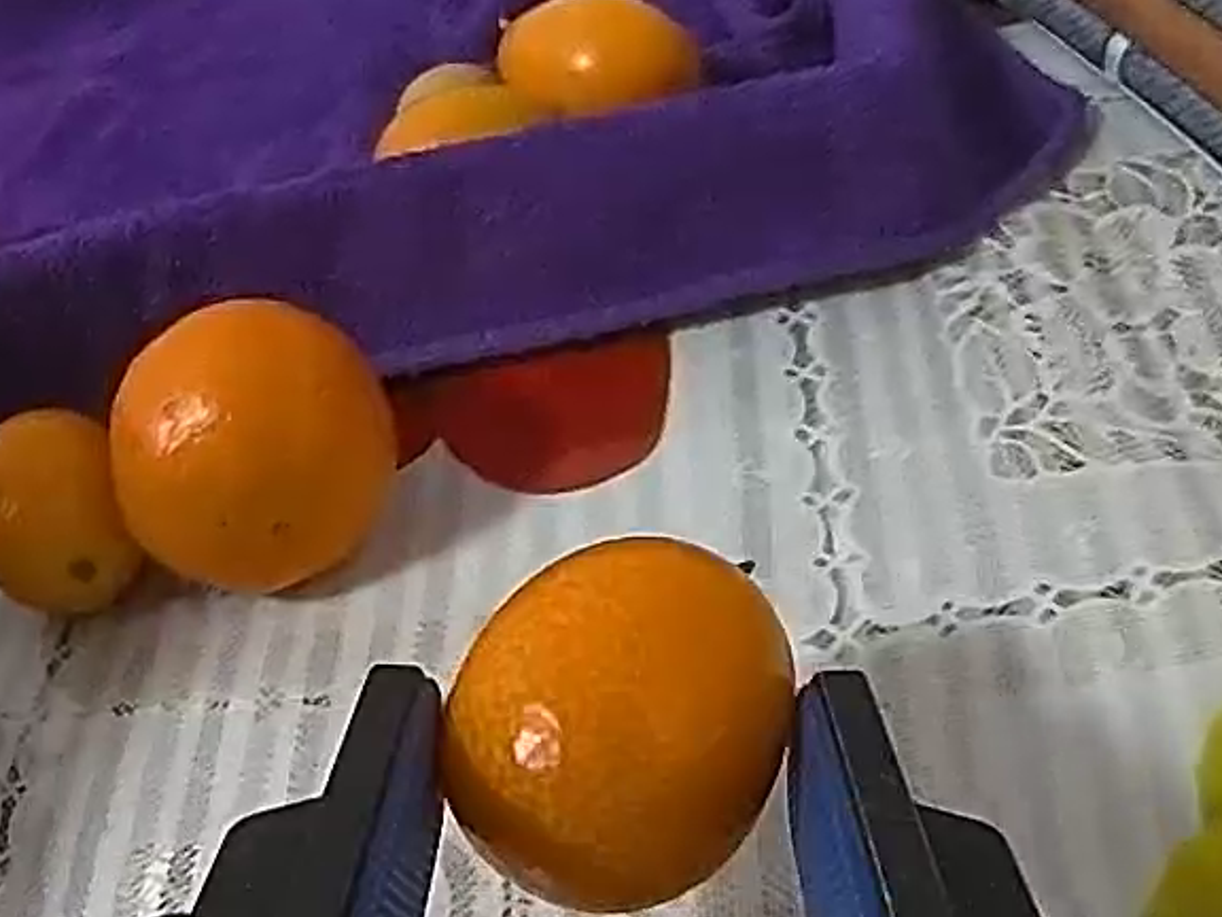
If this photo were printed and then turned round through a full circle, which side would the kumquat be on, left or right?
Left.
If the aim is to nudge the small orange @ (622, 718) so it ends up further from the kumquat, should the gripper contact the small orange @ (622, 718) on its left or right side from the camera's perspective?
Left.
To make the kumquat as far from the camera as the small orange @ (622, 718), which way would the kumquat need to move, toward the camera or away from the camera?
Toward the camera.
Hit the tray @ (255, 37) sideways toward the farthest side edge of the frame. Which way is that, left or right?
Right.
Want the tray @ (255, 37) farther from the image centre? Push it from which side, left or right?
Right.
